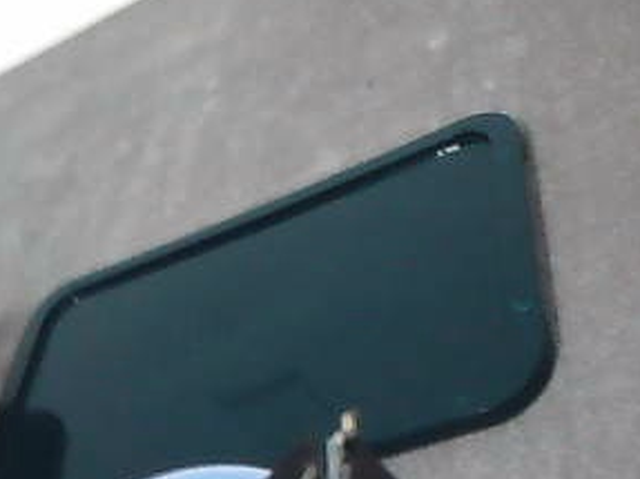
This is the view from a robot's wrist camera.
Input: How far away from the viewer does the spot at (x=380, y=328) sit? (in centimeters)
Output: ~37.6 centimeters.
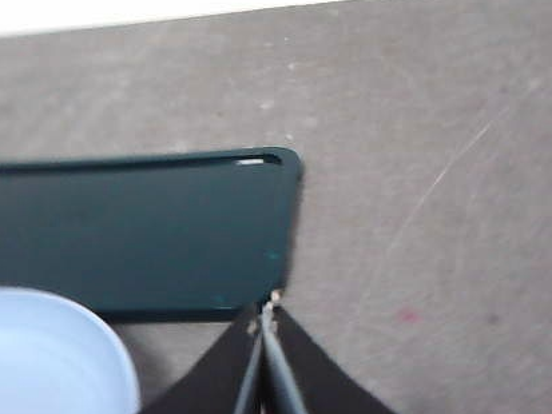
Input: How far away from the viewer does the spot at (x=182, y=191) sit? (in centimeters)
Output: ~39.6 centimeters.
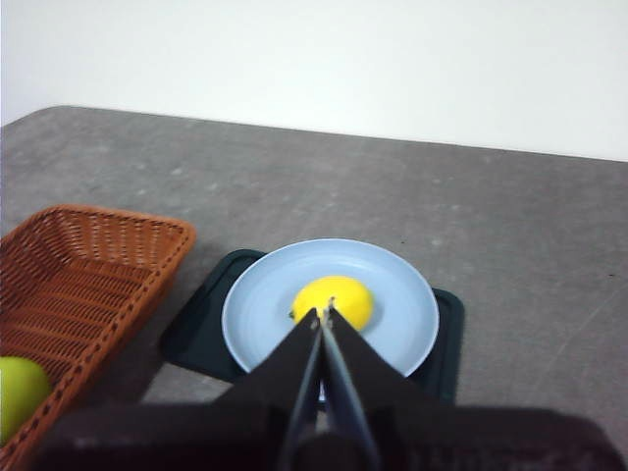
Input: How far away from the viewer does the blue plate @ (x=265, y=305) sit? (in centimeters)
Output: ~44.1 centimeters.
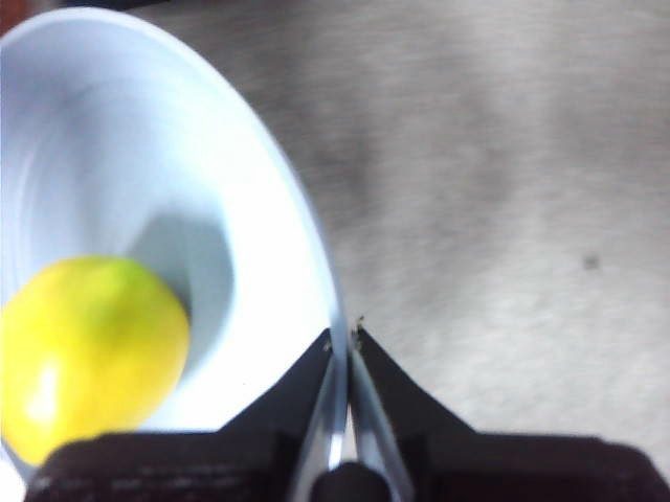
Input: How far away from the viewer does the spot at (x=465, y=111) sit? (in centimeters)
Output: ~18.6 centimeters.
